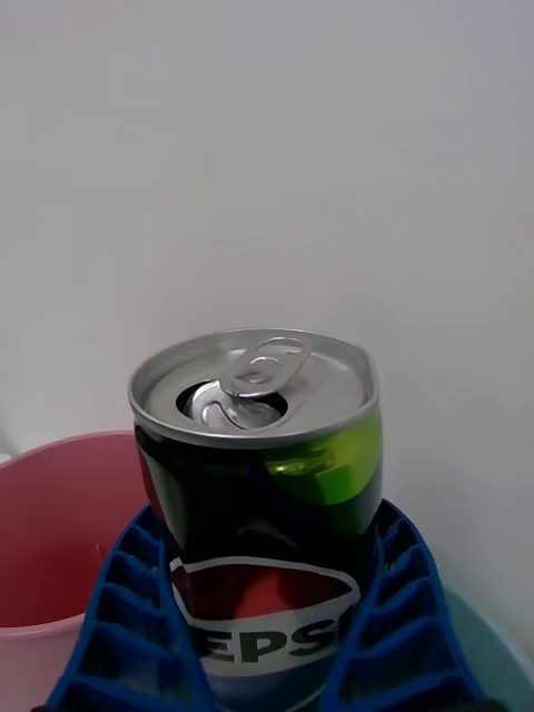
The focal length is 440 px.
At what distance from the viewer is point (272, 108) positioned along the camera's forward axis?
204 mm

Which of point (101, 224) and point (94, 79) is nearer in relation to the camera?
point (94, 79)

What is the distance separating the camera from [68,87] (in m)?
0.30

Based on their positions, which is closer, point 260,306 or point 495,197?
point 495,197

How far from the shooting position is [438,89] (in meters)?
0.16

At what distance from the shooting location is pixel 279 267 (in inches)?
9.00

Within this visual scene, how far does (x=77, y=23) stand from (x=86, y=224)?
0.13m

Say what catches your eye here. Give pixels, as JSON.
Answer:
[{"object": "can", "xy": [260, 501]}]

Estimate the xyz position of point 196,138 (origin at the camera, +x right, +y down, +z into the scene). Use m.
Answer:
(-0.036, -0.122, 0.240)

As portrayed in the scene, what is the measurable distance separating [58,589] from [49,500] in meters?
0.07

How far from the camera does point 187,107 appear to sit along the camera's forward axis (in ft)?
0.78

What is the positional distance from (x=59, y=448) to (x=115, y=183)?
19.8 cm

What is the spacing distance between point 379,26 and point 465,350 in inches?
5.11

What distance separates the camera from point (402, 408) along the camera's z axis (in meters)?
0.20

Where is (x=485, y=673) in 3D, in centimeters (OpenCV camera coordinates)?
(9.2, 13.0, 17.9)

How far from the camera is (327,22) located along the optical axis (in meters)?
0.18

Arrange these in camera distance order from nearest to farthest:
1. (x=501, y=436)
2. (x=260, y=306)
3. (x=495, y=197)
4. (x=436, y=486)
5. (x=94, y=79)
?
(x=495, y=197)
(x=501, y=436)
(x=436, y=486)
(x=260, y=306)
(x=94, y=79)

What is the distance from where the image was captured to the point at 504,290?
6.38 inches
